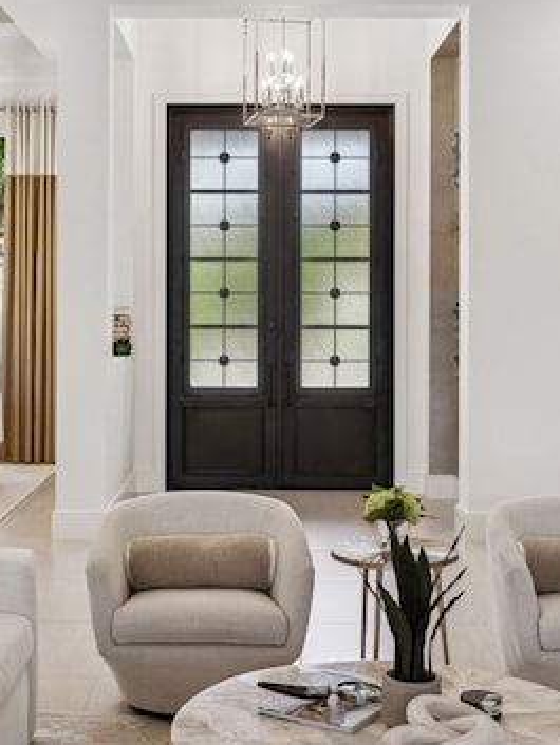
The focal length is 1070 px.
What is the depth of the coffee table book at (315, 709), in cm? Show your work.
Edges: (256, 685), (381, 707)
True size ≈ 31.5 cm
Size in pixels = √((381 - 256)² + (707 - 685)²) = 127 px
Depth = focal length · true size / size in pixels = 1070 · 31.5 / 127 = 265.4 cm
